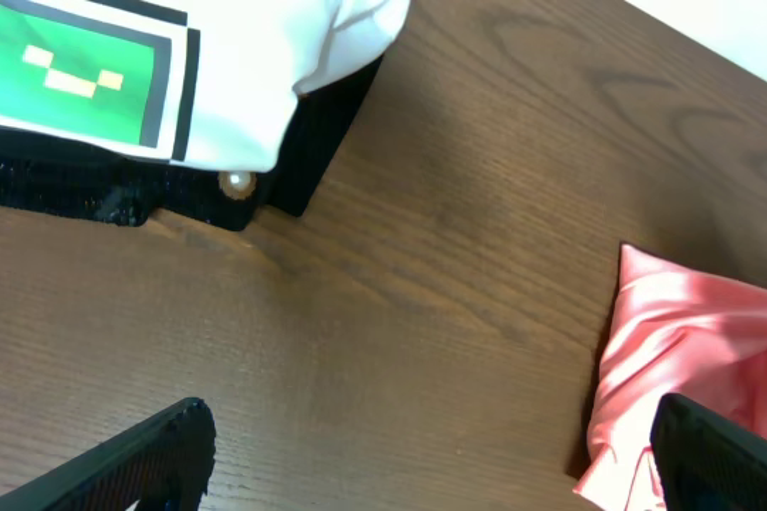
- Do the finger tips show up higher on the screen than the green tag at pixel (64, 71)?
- No.
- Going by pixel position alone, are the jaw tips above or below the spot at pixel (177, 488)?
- Above.
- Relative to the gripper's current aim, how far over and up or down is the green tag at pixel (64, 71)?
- 155 millimetres left; 57 millimetres up.
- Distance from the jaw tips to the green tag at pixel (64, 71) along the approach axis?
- ~142 millimetres.
